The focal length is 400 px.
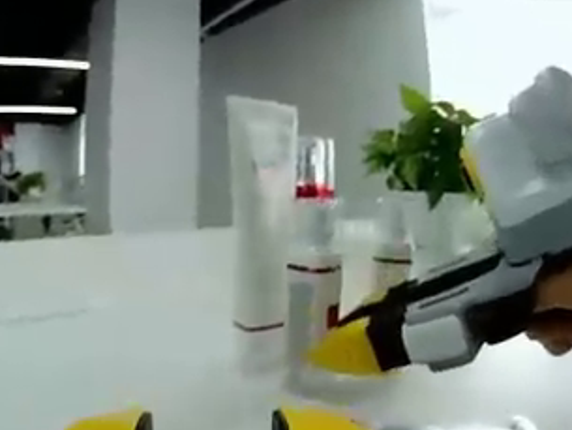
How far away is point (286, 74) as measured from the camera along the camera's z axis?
9.959 feet

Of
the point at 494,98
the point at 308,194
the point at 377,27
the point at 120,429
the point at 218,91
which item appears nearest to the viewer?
the point at 120,429

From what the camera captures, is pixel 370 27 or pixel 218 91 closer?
pixel 370 27

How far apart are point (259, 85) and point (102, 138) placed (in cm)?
138.5

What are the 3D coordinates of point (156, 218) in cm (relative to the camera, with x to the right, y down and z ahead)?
(-90.3, 2.5, 267.9)

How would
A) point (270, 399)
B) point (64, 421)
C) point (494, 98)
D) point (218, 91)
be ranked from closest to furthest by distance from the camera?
point (64, 421) < point (270, 399) < point (494, 98) < point (218, 91)

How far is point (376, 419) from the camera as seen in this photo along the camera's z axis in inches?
7.86

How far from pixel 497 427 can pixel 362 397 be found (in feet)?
0.291

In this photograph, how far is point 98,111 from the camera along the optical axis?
2574 mm

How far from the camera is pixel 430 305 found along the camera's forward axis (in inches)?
7.03

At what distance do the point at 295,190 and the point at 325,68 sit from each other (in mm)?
2730

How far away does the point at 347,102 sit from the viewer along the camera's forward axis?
8.759ft

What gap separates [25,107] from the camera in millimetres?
3766

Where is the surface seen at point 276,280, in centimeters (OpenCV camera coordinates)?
(-0.6, 4.4, 26.5)

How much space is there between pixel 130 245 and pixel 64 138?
4.110 metres

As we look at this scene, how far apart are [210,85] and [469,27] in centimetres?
246.2

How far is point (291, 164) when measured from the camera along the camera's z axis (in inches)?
10.94

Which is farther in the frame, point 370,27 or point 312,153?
point 370,27

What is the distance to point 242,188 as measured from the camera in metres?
0.257

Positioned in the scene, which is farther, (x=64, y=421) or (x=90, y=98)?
(x=90, y=98)

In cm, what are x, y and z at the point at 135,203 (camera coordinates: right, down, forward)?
(-101.8, -8.1, 257.1)

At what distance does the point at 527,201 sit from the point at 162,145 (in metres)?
2.769

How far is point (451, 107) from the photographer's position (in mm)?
913
